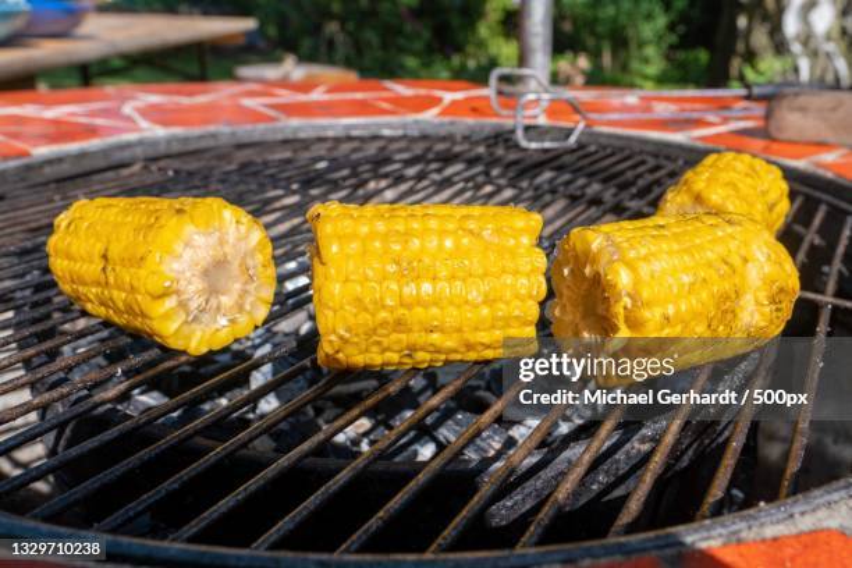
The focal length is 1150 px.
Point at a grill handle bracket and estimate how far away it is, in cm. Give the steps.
Pixel: (532, 106)
Edge pixels: (492, 71), (577, 141)
Size in the image = √((577 - 492)² + (141 - 71)²) = 110 px
True size ≈ 6.9 cm
Distance from the camera = focal length × true size / size in the image = 1150 × 6.9 / 110 = 72.1 cm
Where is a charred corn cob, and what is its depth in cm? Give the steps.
Pixel: (674, 283)
Edge pixels: (554, 280), (797, 286)
Size in the image = √((797 - 554)² + (286 - 280)²) = 243 px
True size ≈ 9.2 cm
Distance from the camera = focal length × true size / size in the image = 1150 × 9.2 / 243 = 43.5 cm
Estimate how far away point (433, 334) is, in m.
0.439
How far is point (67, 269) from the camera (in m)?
0.478
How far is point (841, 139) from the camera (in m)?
0.634
